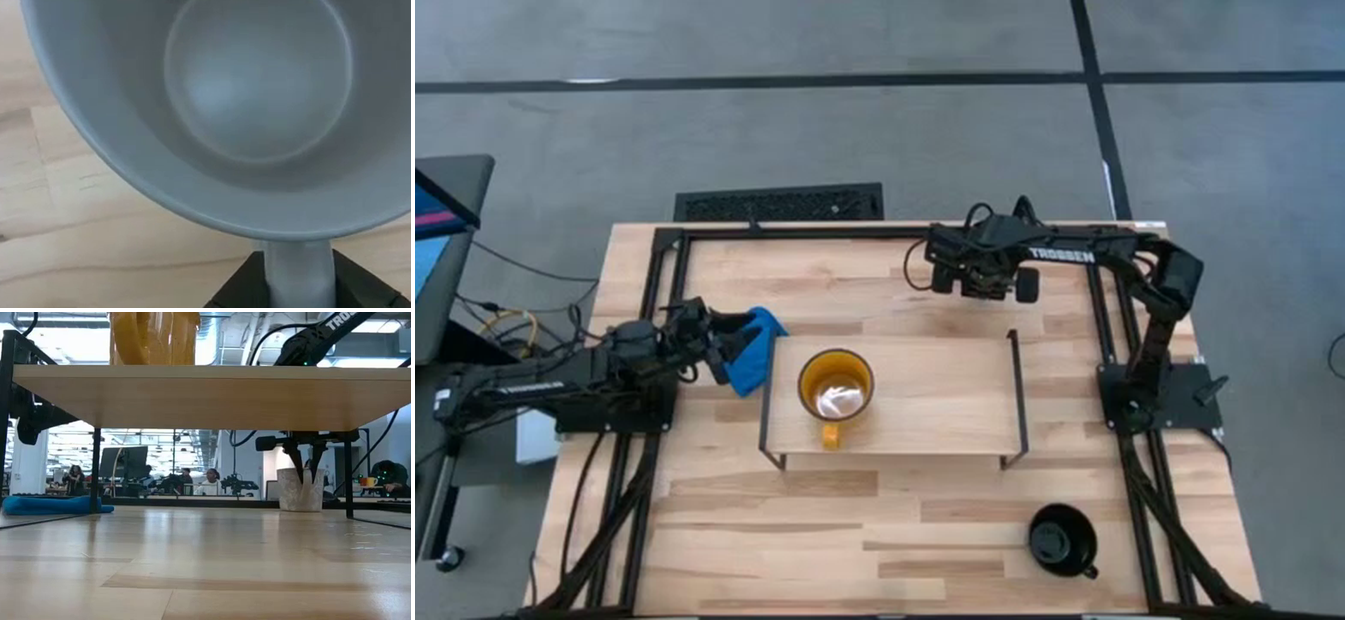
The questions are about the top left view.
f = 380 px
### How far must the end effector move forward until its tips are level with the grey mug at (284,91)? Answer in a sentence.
Ignoring sideways offset, the grey mug at (284,91) is ahead of the fingertips along the gripper's pointing direction by 2.0 inches.

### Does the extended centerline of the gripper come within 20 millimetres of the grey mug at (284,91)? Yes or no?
No

